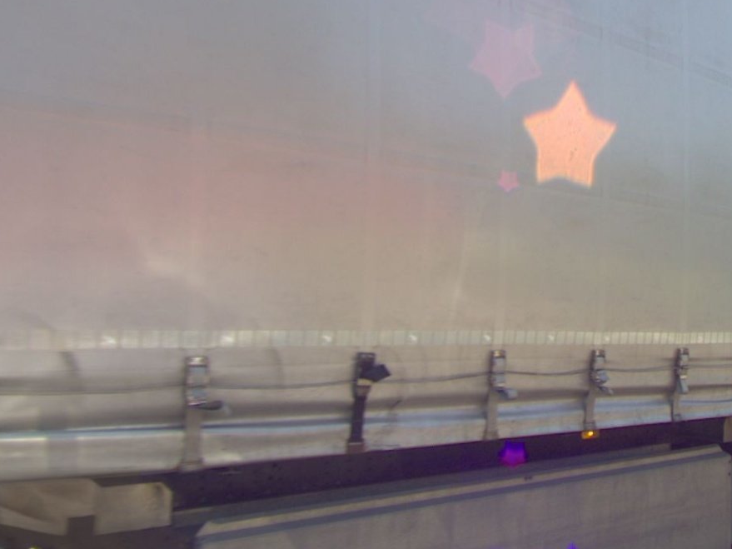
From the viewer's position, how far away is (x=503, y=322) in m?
2.96

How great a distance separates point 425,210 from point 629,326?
0.99m

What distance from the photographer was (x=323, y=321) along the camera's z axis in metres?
2.62

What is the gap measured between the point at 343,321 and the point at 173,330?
1.85 ft

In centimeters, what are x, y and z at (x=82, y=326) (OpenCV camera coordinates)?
(-70, 13, 225)

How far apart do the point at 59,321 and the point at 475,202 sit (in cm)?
144

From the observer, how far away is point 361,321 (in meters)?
2.66

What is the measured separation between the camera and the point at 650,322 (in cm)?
332

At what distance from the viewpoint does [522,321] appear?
2.97 meters

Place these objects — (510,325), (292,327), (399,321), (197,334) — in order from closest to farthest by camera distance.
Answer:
(197,334), (292,327), (399,321), (510,325)

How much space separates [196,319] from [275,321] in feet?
0.81

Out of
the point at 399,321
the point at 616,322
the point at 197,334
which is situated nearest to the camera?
the point at 197,334

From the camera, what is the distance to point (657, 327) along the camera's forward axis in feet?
11.0

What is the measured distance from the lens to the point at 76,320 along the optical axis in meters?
2.24

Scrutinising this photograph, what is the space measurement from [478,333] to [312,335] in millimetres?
629

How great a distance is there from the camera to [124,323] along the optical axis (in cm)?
228

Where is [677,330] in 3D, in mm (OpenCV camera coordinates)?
(1345, 230, 3414)

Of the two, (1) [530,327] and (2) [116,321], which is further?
(1) [530,327]

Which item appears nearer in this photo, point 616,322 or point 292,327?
point 292,327

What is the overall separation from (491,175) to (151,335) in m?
1.32

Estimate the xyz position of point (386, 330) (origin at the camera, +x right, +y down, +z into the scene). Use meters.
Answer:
(0.07, 0.17, 2.70)

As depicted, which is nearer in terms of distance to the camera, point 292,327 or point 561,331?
point 292,327

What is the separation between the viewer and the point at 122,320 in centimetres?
230
